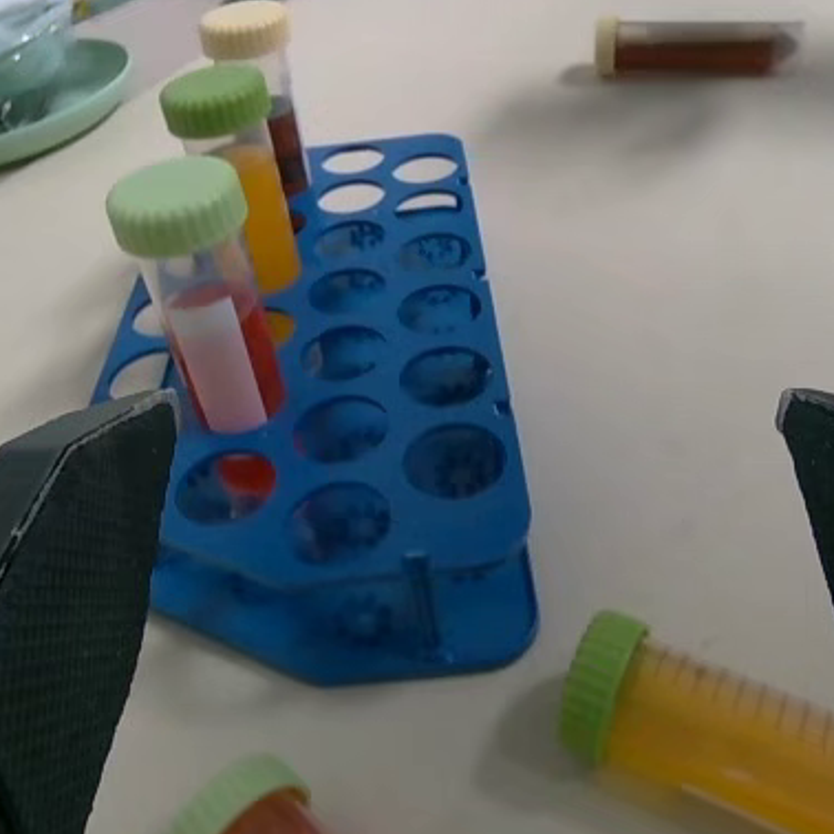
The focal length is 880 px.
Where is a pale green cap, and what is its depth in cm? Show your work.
Pixel: (175, 208)
Edge pixels: (114, 228), (240, 186)
Size in pixels = sqrt((240 - 114)^2 + (228 - 186)^2) = 133 px
Physical size: about 3.2 cm
Distance = focal length * physical size / size in pixels = 880 * 3.2 / 133 = 21.2 cm
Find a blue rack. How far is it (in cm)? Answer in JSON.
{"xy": [362, 561], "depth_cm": 20.4}
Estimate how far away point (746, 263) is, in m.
0.350
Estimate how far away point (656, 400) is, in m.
0.295
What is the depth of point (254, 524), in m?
0.220
